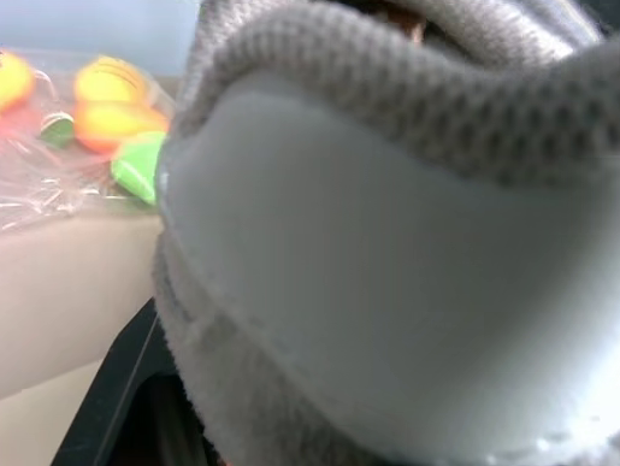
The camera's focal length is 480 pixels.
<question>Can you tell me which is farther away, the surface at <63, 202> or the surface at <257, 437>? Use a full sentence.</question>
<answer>For the surface at <63, 202> versus the surface at <257, 437>, the deeper object is the surface at <63, 202>.</answer>
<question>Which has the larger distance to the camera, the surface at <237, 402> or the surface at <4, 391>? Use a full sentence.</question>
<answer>Of the two, the surface at <237, 402> and the surface at <4, 391>, the farther is the surface at <4, 391>.</answer>
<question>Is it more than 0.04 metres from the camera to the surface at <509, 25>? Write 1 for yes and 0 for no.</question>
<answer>1</answer>
